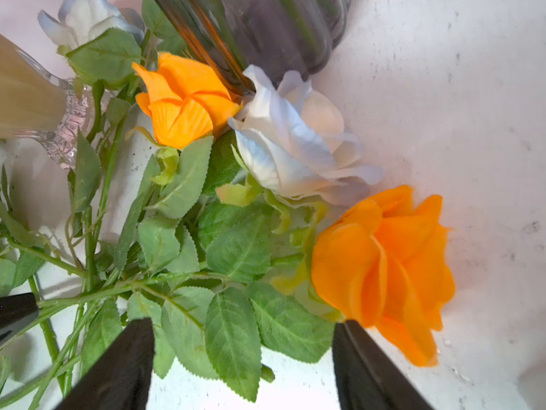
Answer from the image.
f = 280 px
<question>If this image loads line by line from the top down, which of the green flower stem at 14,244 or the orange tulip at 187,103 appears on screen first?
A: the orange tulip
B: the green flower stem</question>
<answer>A</answer>
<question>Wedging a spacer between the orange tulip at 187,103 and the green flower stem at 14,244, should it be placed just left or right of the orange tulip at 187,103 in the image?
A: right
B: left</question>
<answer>B</answer>
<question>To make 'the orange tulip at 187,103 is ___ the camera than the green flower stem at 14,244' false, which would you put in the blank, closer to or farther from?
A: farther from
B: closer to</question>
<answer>A</answer>
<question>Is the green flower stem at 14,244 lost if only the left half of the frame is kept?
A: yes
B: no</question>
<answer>B</answer>
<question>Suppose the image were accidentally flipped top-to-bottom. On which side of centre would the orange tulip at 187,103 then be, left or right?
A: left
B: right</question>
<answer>A</answer>
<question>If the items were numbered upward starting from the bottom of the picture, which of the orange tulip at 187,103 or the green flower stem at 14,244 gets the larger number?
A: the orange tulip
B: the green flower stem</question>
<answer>A</answer>
